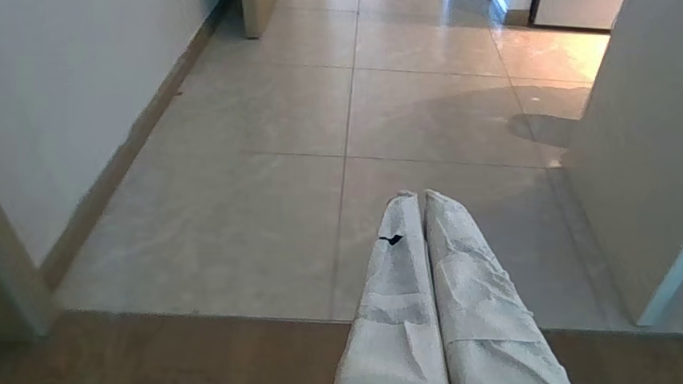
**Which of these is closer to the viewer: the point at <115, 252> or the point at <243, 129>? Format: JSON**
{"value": "point at <115, 252>"}

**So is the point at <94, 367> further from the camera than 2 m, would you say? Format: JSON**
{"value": false}

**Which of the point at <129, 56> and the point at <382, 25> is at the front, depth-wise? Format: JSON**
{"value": "point at <129, 56>"}

